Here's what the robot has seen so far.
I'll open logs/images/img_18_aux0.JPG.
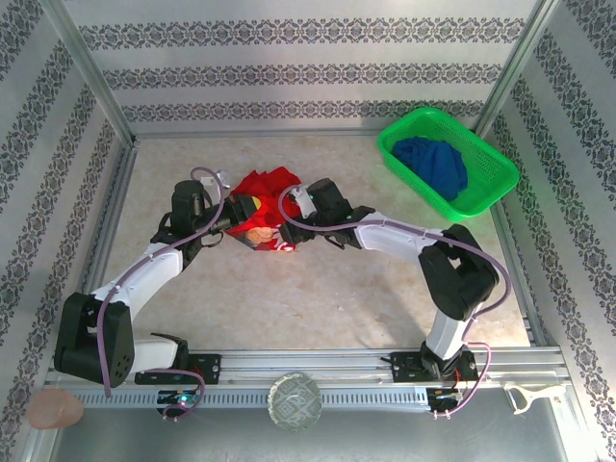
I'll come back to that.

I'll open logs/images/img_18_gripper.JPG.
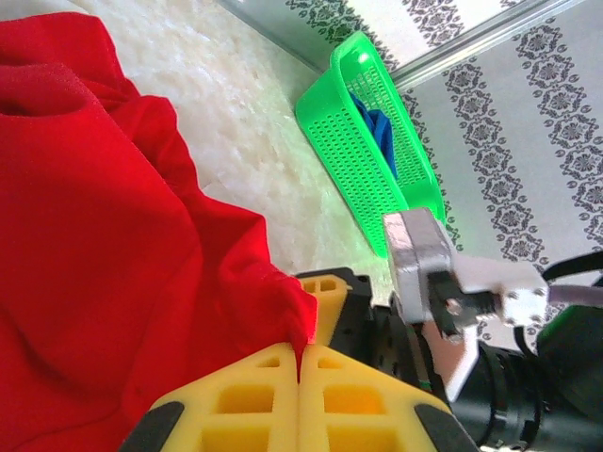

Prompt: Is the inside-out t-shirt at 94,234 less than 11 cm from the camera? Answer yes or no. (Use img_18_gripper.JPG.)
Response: no

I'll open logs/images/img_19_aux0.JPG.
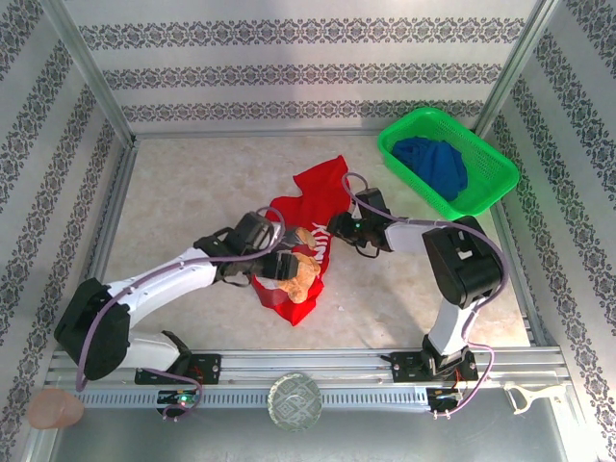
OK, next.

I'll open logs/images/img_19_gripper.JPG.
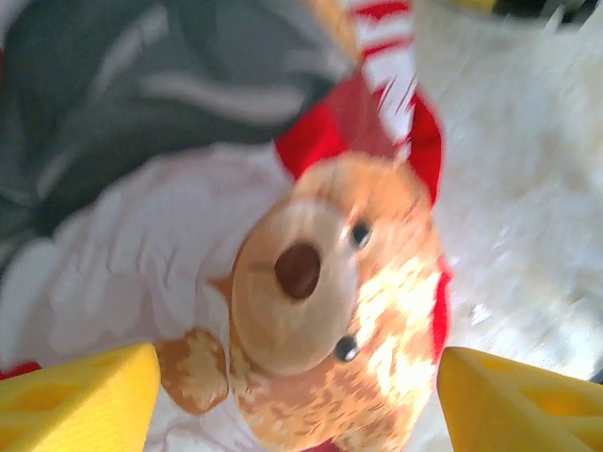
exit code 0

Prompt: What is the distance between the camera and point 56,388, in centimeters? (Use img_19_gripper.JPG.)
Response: 7.2 cm, roughly.

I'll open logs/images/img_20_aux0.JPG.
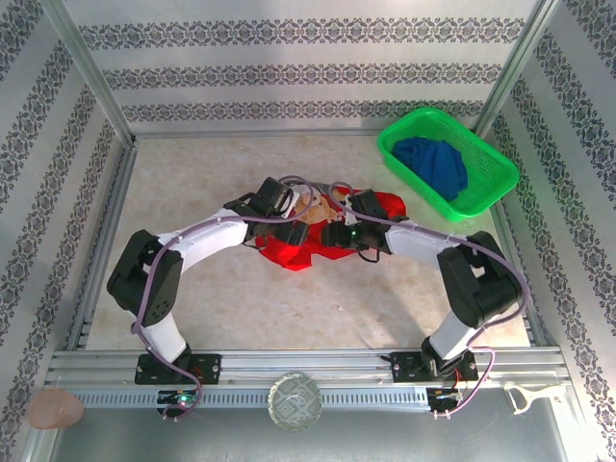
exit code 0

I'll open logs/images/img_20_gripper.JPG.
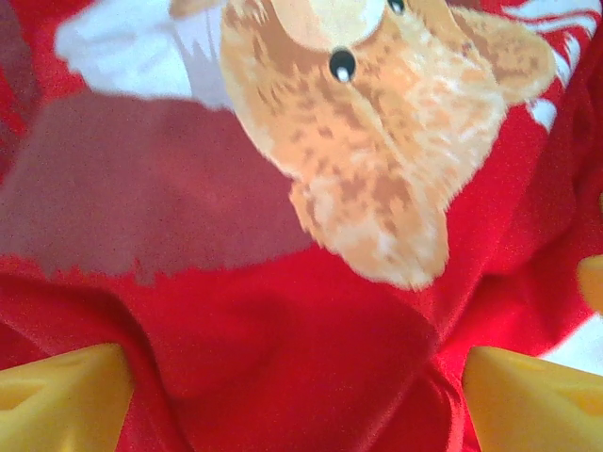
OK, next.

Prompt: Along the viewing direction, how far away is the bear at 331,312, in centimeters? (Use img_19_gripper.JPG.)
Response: It's about 12.5 cm away.

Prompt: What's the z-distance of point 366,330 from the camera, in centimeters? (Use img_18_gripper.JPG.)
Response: Approximately 23.3 cm.

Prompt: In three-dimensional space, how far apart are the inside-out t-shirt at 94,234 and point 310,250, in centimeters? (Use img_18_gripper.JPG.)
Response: ~31.7 cm

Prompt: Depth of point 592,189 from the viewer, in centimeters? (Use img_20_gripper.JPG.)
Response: Maybe 15.2 cm.

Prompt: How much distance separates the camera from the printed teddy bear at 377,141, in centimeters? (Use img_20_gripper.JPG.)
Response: About 10.8 cm from the camera.

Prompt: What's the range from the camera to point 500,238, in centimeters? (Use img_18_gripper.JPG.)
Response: Approximately 70.8 cm.

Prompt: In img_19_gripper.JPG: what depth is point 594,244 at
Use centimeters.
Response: Close to 28.2 cm.

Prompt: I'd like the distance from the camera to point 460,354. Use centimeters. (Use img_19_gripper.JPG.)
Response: Around 8.5 cm.

